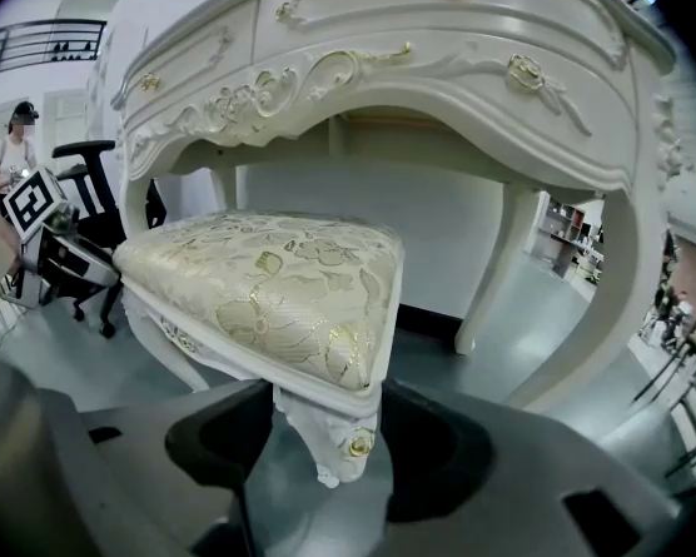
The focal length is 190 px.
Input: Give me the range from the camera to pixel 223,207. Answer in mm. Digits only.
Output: 597
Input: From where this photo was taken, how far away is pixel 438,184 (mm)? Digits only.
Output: 474
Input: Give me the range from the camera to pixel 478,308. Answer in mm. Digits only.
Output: 501
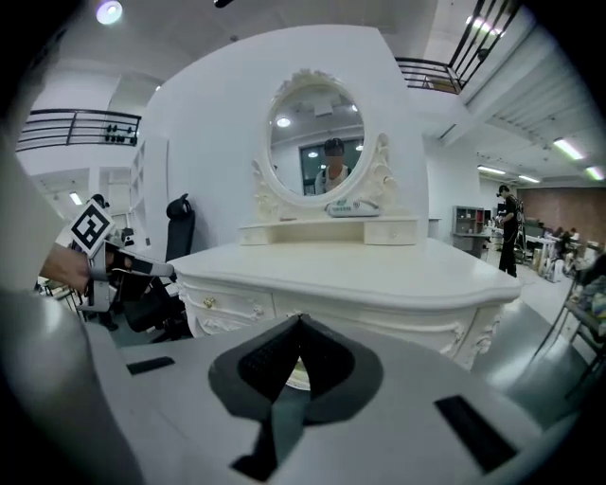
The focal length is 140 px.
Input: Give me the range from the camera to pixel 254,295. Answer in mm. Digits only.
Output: 296
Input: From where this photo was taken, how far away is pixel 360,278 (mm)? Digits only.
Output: 239
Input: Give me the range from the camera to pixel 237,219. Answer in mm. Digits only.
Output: 778
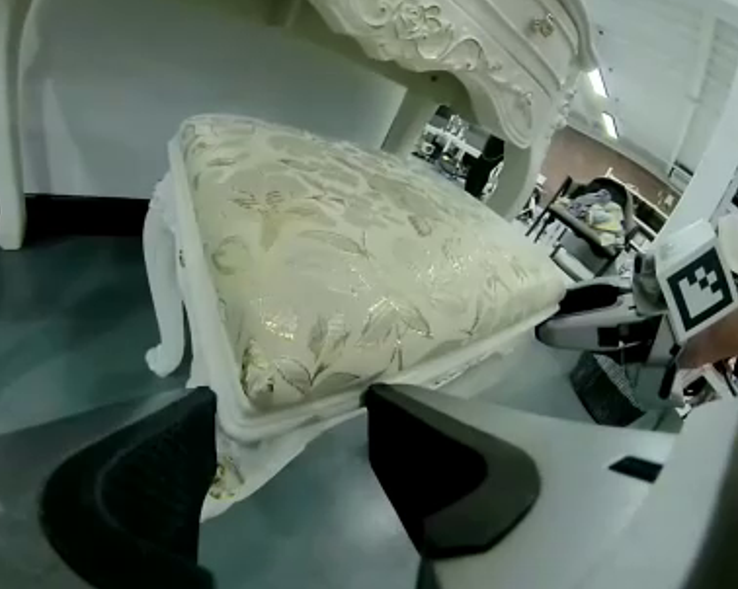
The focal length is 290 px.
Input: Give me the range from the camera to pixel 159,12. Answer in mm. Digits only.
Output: 281
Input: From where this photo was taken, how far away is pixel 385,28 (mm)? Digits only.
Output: 203
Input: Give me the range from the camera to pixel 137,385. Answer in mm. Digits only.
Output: 372
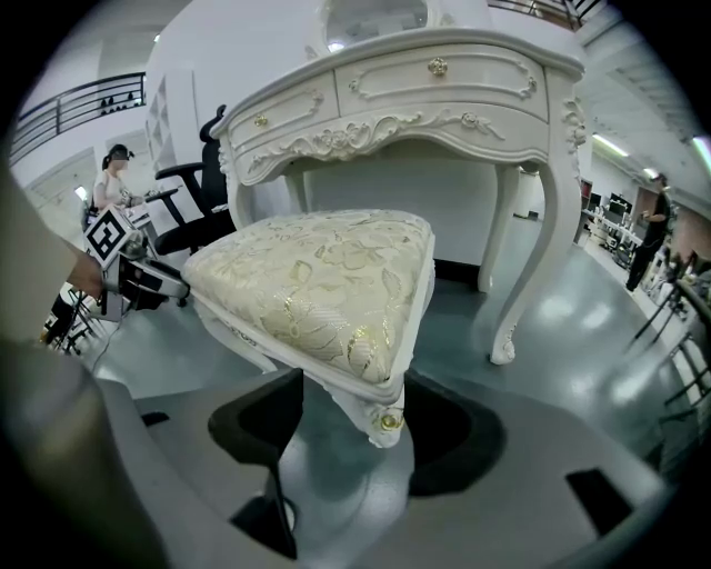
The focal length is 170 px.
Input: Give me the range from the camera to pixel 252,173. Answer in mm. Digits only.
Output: 383
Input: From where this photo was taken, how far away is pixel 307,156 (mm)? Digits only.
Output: 328
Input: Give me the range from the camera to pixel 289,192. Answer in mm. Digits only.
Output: 756
